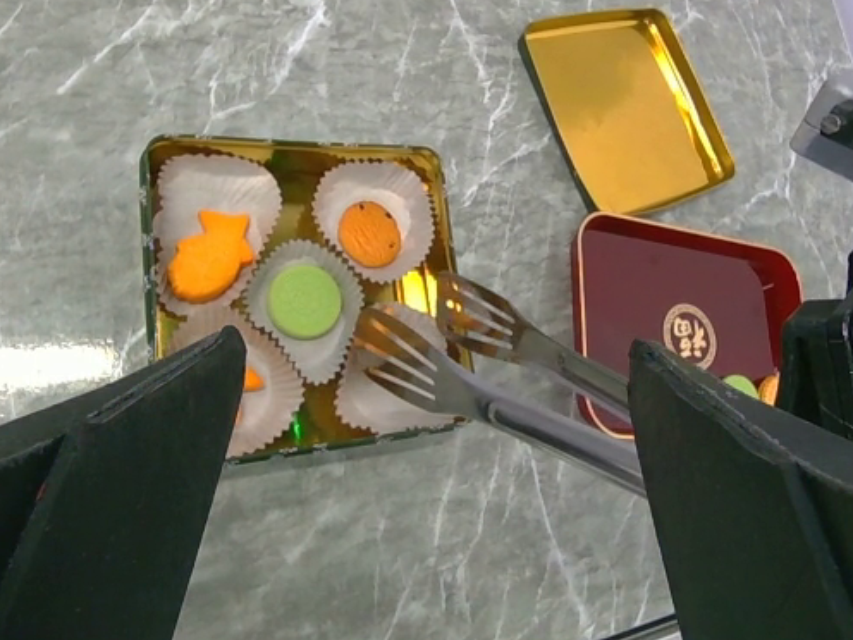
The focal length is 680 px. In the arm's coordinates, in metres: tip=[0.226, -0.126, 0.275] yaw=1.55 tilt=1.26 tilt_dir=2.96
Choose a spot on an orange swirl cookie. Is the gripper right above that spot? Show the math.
Orange swirl cookie: pixel (368, 233)
Spot straight below the gripper: (233, 441)
Offset right in the image ≈ 0.064 m
Offset up in the image ≈ 0.130 m
Image right, in the arm's axes = (cos(yaw), sin(yaw)) = (cos(1.55), sin(1.55)) = (0.021, 1.000)
Image up, in the arm's axes = (-sin(yaw), cos(yaw)) = (-1.000, 0.021)
Move = offset right × image right + offset up × image up = 0.064 × (0.021, 1.000) + 0.130 × (-1.000, 0.021) = (-0.129, 0.067) m
Target = tip + move = (0.226, -0.126) + (-0.129, 0.067) = (0.097, -0.059) m
Length of the move = √((-0.129)² + 0.067²) = 0.145 m
Lined up (within 0.02 m)? 0.145 ≥ 0.02, so no
